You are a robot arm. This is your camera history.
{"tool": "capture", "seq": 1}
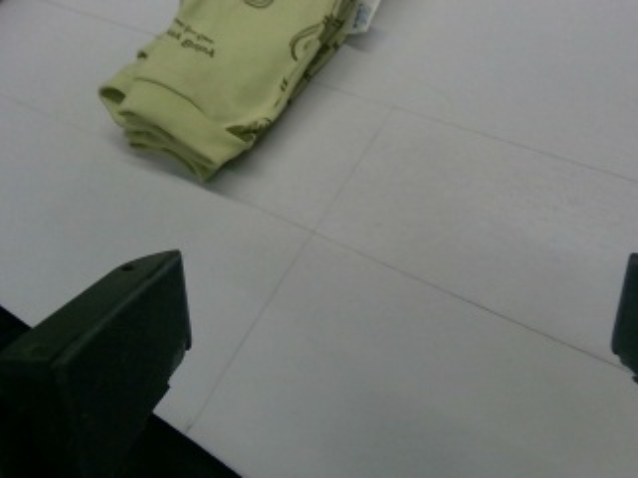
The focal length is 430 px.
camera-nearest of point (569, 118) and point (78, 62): point (569, 118)
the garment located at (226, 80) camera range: 25.0 cm
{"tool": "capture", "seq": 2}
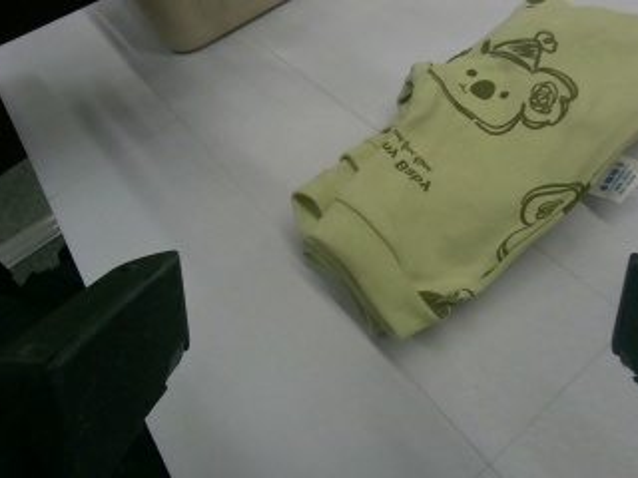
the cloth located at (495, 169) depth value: 21.2 cm
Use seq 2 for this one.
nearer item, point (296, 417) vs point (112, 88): point (296, 417)
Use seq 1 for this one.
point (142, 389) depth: 7.7 cm
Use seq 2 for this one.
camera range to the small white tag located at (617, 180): 20.4 cm
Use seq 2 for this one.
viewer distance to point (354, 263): 19.2 cm
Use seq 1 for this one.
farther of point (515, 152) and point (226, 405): point (515, 152)
